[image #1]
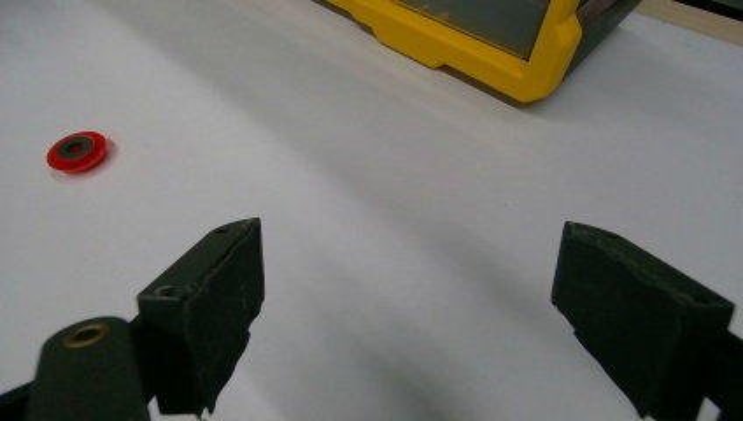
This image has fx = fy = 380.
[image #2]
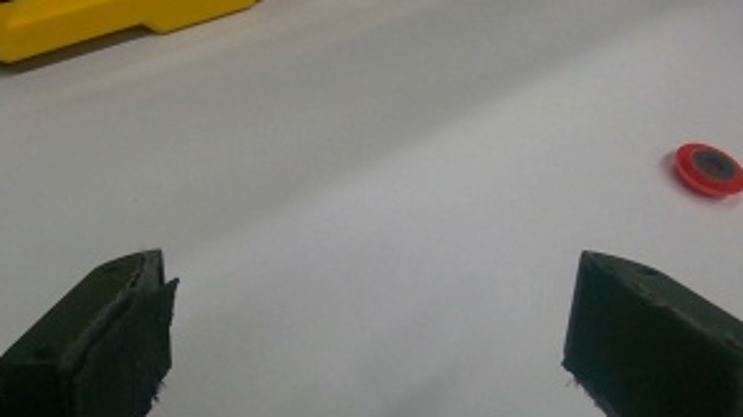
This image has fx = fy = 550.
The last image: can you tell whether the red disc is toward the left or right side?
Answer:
Right
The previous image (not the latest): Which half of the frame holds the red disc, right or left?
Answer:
Left
